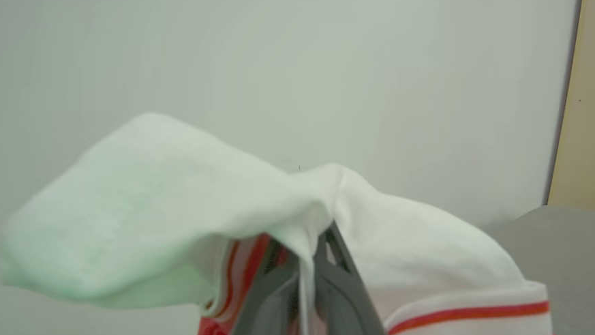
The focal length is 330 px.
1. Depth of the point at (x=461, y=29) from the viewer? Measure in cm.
88.6 cm or so.
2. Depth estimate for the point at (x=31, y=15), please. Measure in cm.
That's 40.0 cm.
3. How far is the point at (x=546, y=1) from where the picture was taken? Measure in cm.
About 115.1 cm.
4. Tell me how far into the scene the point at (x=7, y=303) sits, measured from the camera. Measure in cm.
The point at (x=7, y=303) sits about 41.0 cm away.
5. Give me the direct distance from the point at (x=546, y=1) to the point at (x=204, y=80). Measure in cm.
Around 125.3 cm.
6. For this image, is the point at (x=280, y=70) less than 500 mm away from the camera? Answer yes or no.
No.
